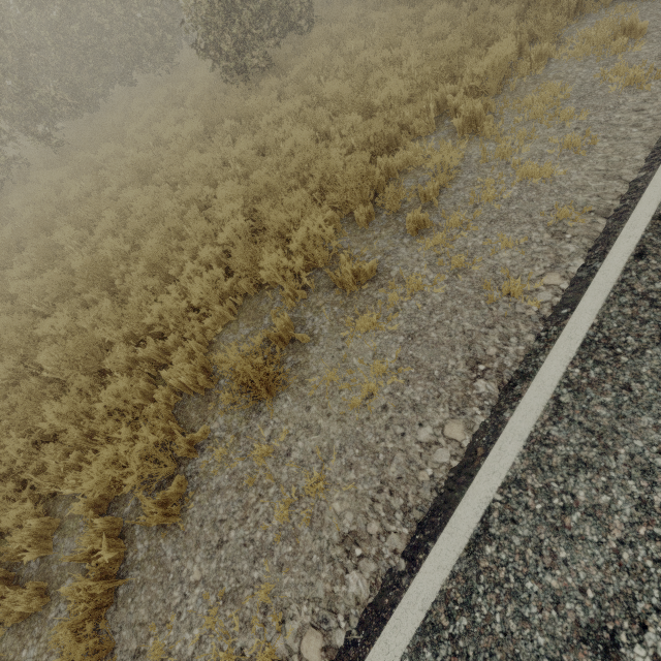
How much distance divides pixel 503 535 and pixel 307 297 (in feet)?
10.9

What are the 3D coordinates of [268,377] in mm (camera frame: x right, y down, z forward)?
(-667, 502, 3527)

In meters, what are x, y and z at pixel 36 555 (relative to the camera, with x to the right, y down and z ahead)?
(-3.03, 2.32, 3.41)

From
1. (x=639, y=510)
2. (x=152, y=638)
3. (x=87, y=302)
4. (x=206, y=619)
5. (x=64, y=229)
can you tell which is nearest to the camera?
(x=639, y=510)

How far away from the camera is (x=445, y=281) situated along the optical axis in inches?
157

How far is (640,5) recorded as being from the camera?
20.3ft

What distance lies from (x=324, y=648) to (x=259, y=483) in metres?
1.36

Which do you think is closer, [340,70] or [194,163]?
[194,163]

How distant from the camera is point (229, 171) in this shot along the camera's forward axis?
7422 millimetres

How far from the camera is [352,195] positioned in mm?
5027

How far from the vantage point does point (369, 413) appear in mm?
3346

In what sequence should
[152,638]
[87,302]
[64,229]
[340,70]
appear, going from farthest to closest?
[340,70] → [64,229] → [87,302] → [152,638]

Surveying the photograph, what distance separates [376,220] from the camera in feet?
16.6

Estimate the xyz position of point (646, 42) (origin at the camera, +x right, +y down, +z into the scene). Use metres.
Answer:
(5.21, -4.75, 5.45)

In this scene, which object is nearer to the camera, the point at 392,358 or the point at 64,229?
the point at 392,358

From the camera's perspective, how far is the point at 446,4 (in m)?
8.85

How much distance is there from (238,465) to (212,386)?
1088 millimetres

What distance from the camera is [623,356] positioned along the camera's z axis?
2736 mm

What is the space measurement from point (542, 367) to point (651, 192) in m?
2.51

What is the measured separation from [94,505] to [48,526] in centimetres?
66

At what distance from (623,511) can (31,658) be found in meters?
5.10

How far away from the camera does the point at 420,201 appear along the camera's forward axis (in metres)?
4.97

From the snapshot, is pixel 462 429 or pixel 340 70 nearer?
pixel 462 429
